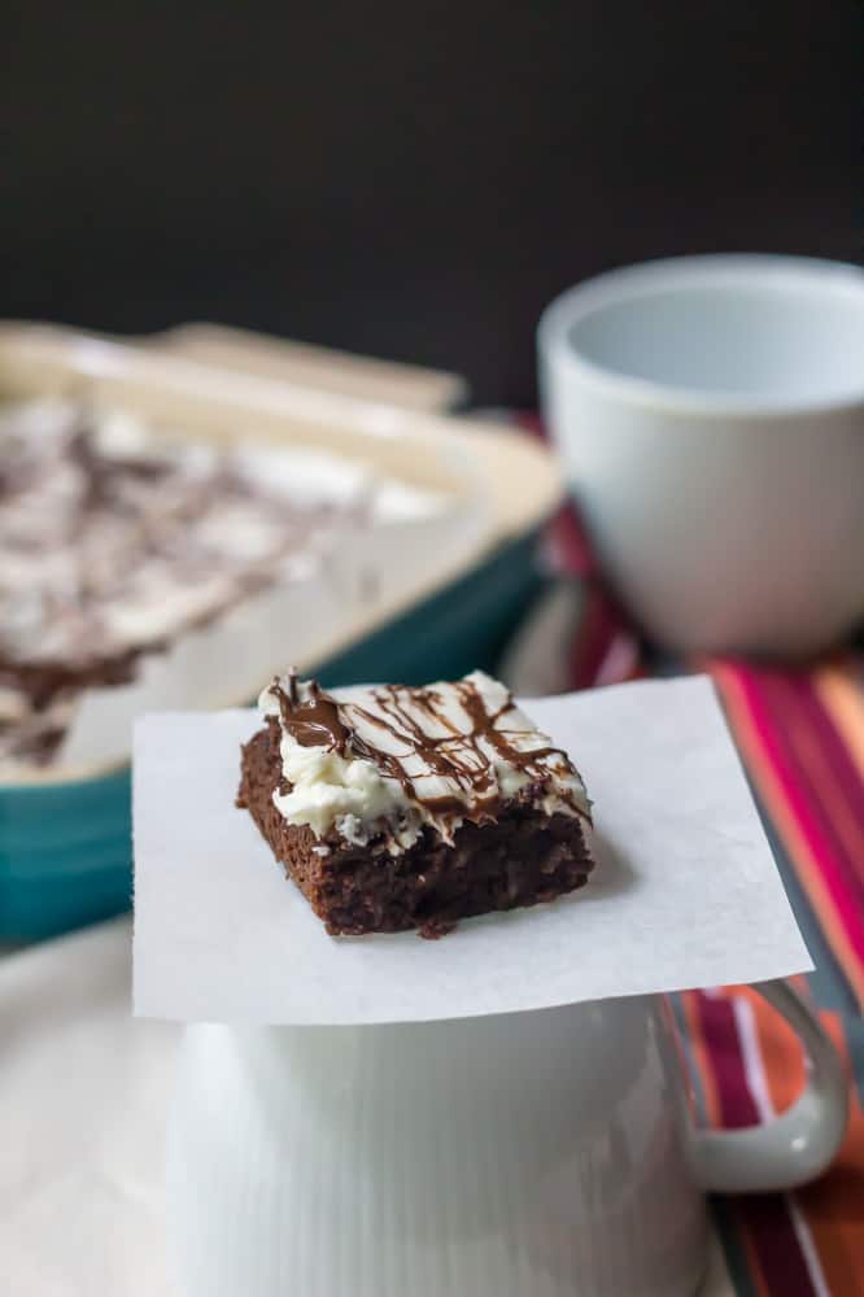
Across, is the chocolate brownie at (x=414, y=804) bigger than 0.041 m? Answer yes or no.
Yes
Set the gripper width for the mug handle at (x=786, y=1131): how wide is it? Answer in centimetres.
3.1 cm
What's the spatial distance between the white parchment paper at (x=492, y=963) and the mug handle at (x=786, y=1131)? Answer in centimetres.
9.0 cm
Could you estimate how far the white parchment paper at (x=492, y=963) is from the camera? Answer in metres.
0.350 m
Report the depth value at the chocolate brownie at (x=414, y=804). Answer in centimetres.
36.0 cm
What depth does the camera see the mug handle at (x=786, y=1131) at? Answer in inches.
16.1 in
